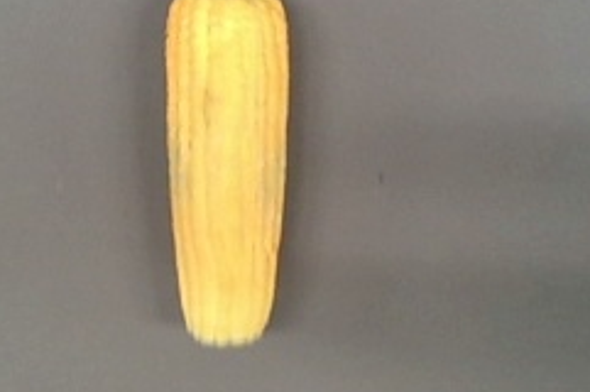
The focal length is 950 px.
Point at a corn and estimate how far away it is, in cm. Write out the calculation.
Pixel: (228, 42)
Opposite edges: (170, 164), (285, 164)
Size in pixels = 285 - 170 = 115 px
True size ~ 4.8 cm
Depth = focal length * true size / size in pixels = 950 * 4.8 / 115 = 39.7 cm
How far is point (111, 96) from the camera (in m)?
0.430
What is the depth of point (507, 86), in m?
0.422
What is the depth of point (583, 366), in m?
0.444
